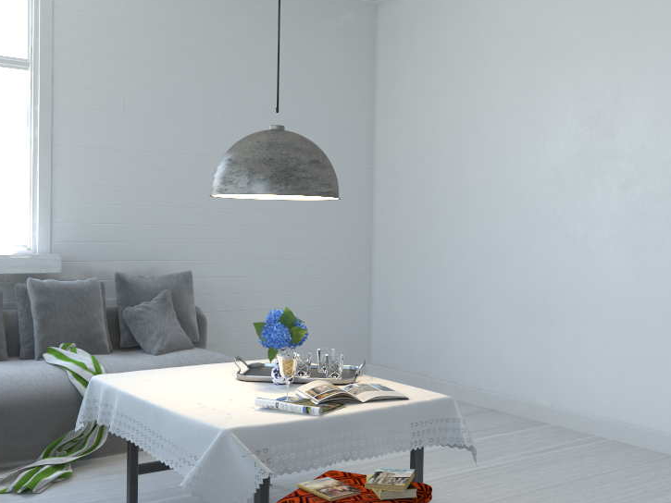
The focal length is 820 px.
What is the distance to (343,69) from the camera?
7.82 meters

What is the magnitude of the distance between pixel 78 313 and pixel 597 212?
3749 millimetres

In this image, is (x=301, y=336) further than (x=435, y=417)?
Yes

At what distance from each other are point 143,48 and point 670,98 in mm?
4048

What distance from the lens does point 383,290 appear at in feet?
25.9

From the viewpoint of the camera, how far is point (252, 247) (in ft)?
24.0

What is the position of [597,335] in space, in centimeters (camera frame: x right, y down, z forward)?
(189, 60, 583)

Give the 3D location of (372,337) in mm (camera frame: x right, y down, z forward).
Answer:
(365, 840, 8042)

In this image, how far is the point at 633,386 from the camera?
5586 millimetres

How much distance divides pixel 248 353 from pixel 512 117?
10.0 ft

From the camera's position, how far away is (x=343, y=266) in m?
7.89

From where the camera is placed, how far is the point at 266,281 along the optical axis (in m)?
7.41

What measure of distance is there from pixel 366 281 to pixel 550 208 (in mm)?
2373

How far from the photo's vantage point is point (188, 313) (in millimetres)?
6405

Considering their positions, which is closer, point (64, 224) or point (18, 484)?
point (18, 484)

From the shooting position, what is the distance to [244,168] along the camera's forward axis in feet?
11.6

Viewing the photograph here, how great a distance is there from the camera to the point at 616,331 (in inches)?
224

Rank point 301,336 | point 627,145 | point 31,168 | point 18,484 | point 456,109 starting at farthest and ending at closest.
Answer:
point 456,109 > point 31,168 > point 627,145 > point 18,484 > point 301,336

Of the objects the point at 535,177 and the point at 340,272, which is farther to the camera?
the point at 340,272

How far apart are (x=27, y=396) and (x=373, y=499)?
9.79 ft

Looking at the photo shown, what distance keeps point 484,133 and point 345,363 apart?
264 cm

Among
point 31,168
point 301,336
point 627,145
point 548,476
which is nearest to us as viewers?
point 301,336

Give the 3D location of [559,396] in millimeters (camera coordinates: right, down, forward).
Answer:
(1690, 1093, 6119)
